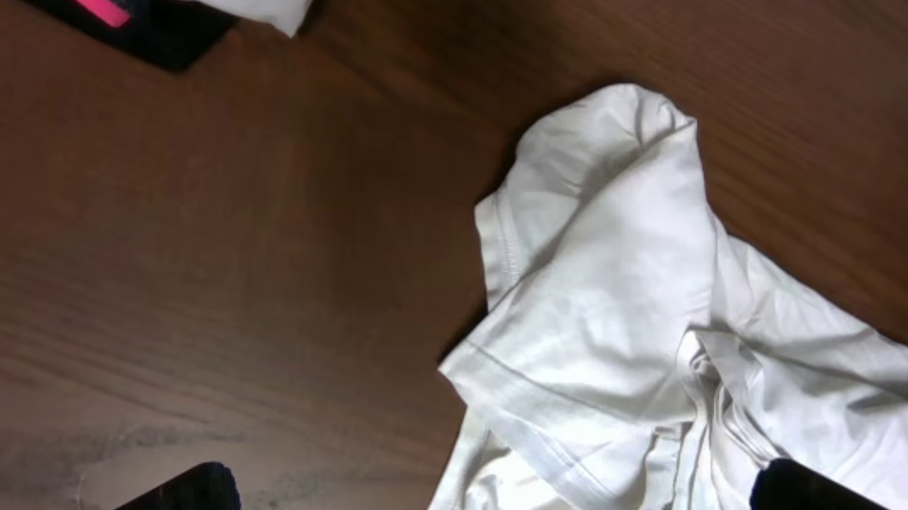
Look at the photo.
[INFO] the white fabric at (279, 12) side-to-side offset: 9.6cm to the left.
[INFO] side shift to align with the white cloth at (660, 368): 9.3cm to the right.
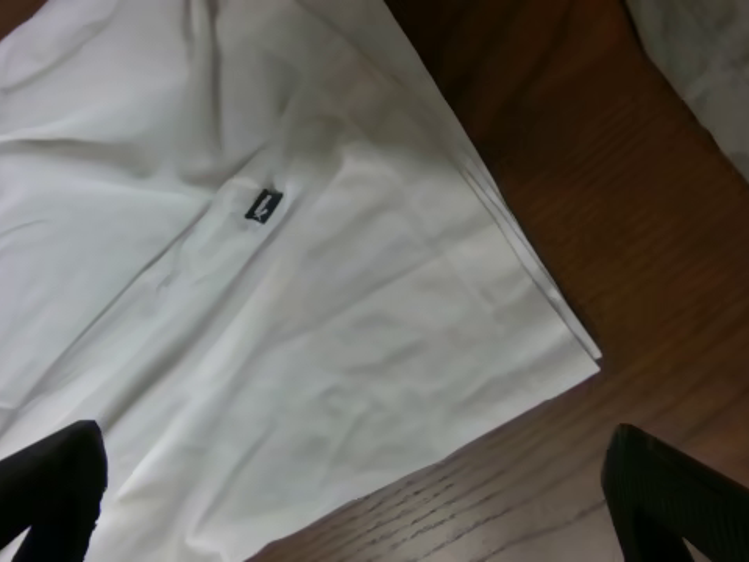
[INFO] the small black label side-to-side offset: 4.3cm to the left.
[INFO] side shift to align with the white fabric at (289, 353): 3.2cm to the left.
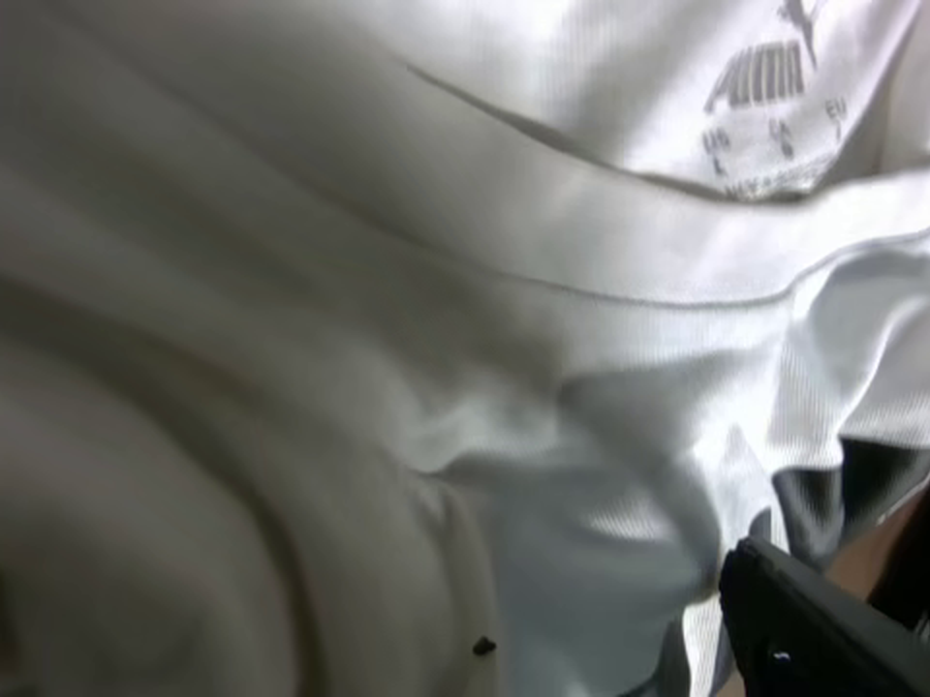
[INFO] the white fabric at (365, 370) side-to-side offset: 2.3cm to the left.
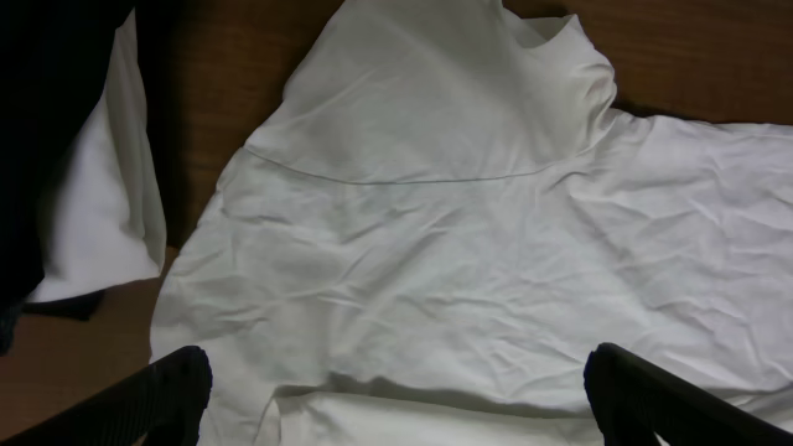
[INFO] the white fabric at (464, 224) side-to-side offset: 4.0cm to the right.
